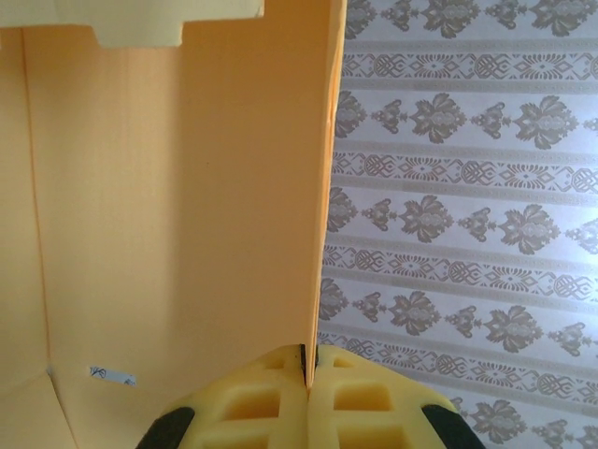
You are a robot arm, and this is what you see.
Measured in 3D, the distance from the spot at pixel 573,295 to the spot at pixel 580,357 is 87 millimetres.
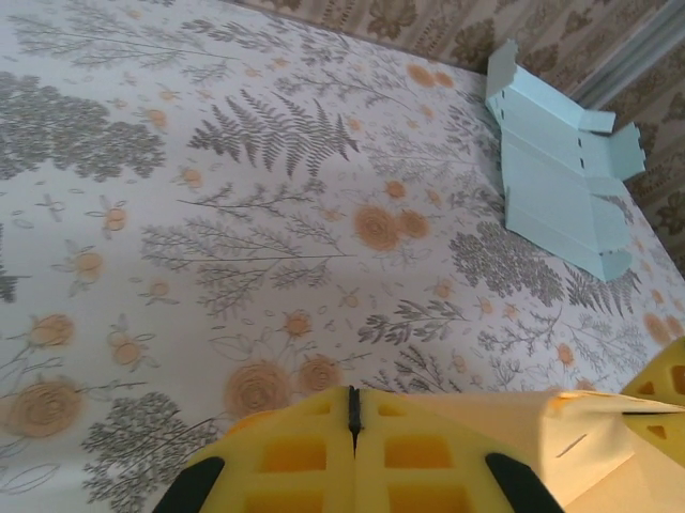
Measured in 3D, the distance from the spot at pixel 304,363 to the spot at pixel 134,382 is 100 millimetres.
